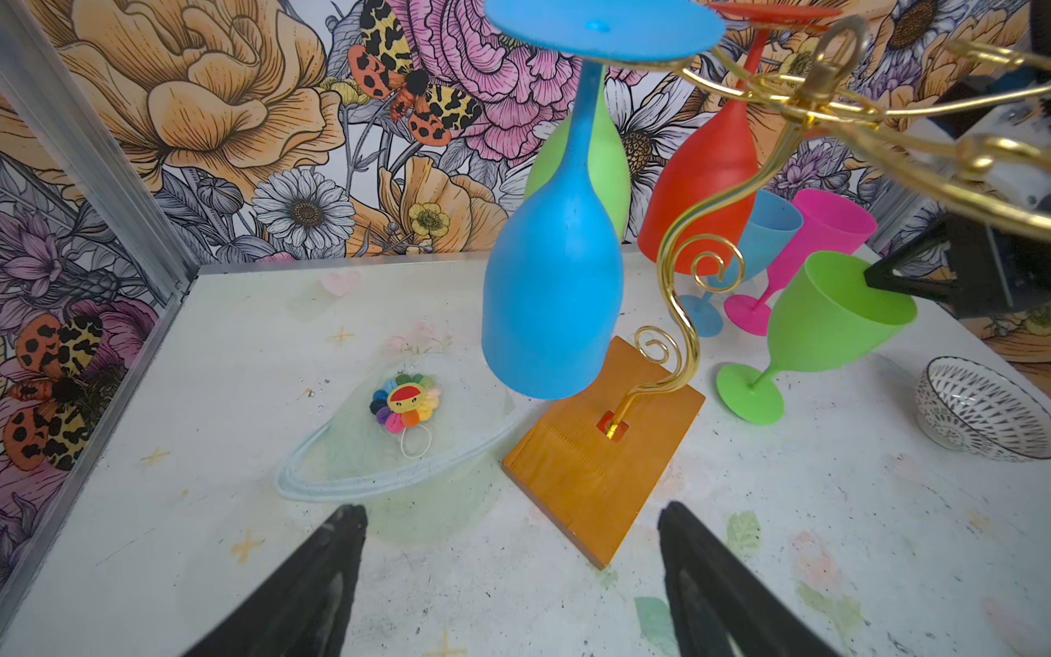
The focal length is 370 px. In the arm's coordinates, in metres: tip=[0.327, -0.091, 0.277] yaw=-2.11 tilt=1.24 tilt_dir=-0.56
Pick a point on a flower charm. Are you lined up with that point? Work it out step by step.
Flower charm: pixel (406, 400)
Where the gripper would land, going straight down: (484, 646)
Offset right in the image ≈ -0.091 m
Offset up in the image ≈ 0.186 m
Image right, in the arm's axes = (cos(yaw), sin(yaw)) = (cos(-2.11), sin(-2.11)) = (-0.513, -0.858)
Image up, in the arm's axes = (-sin(yaw), cos(yaw)) = (0.858, -0.513)
Move = offset right × image right + offset up × image up = -0.091 × (-0.513, -0.858) + 0.186 × (0.858, -0.513) = (0.206, -0.017) m
Target = tip + move = (0.327, -0.091) + (0.206, -0.017) = (0.533, -0.108) m
Distance to move = √(0.206² + (-0.017)²) = 0.207 m
Lined up (within 0.02 m)? 0.207 ≥ 0.02, so no
